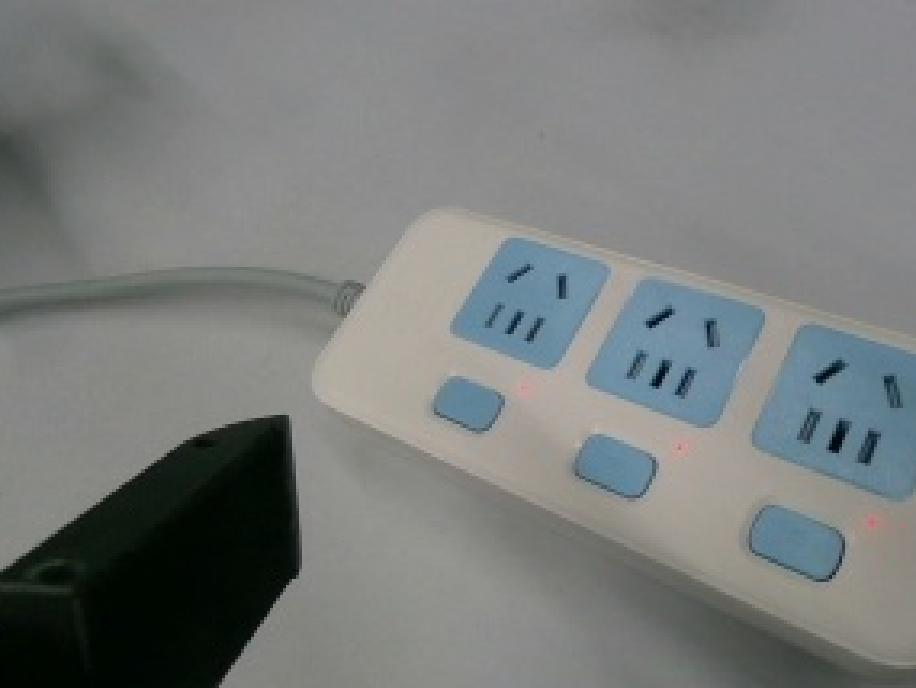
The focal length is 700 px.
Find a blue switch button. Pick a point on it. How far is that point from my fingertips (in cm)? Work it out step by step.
Where the fingertips would meet: at (613, 426), depth ≈ 11.2 cm
Blue switch button: at (792, 538), depth ≈ 14.3 cm
Ahead = object depth − fingertip depth = 14.3 − 11.2 = 3.1 cm
Right of the fingertips ≈ 3.9 cm
Down from the fingertips ≈ 2.5 cm
Straight-line distance = √(ahead² + right² + down²) = √(3.1² + 3.9² + 2.5²) = 5.6 cm
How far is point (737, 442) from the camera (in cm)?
15.4
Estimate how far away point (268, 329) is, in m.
0.245
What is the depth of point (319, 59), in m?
0.312
